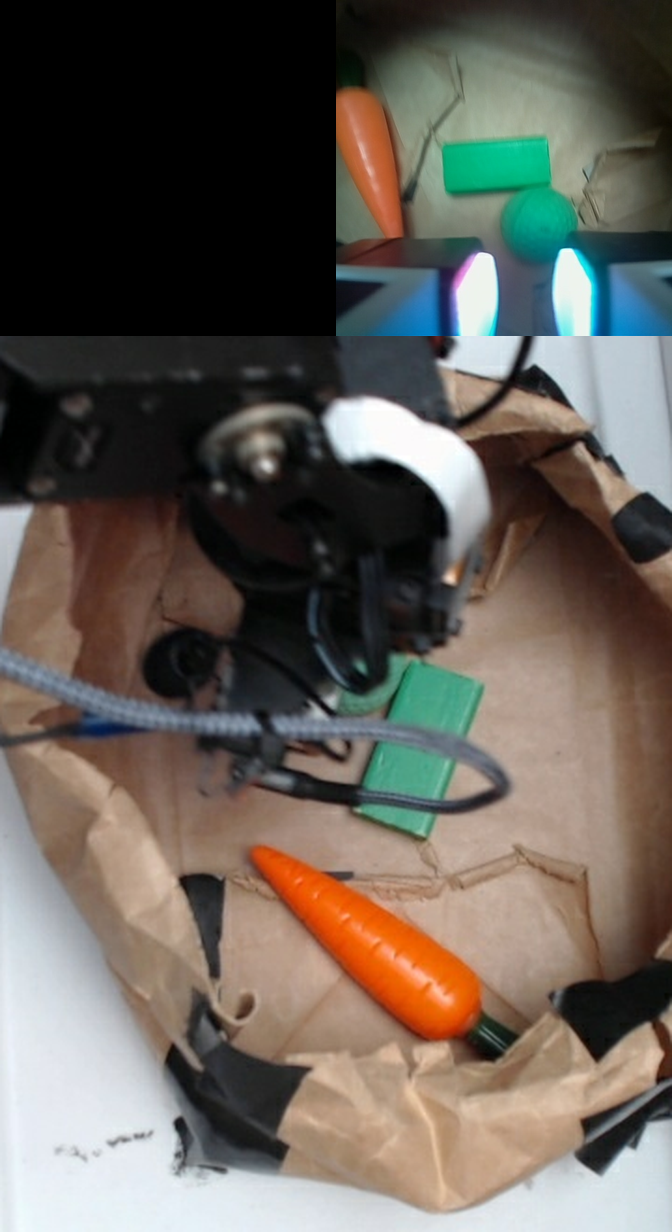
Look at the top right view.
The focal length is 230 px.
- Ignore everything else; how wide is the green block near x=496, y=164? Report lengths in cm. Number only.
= 3.0
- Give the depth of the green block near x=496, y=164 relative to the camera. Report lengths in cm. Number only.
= 13.2
